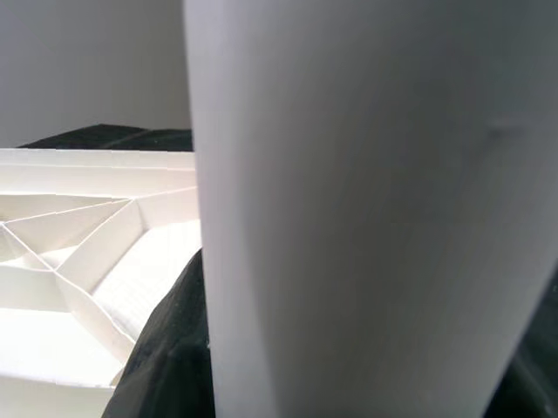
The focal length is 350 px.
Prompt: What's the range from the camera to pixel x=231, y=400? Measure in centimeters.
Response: About 6.4 cm from the camera.

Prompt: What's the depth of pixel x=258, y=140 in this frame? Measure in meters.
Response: Depth: 0.051 m.

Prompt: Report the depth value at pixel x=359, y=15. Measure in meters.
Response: 0.041 m from the camera.

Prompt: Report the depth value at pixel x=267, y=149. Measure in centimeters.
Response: Close to 5.1 cm.

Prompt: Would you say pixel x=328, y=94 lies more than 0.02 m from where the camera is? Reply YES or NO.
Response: YES

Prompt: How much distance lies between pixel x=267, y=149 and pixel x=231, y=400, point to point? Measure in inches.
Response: About 1.8 in, straight-line.

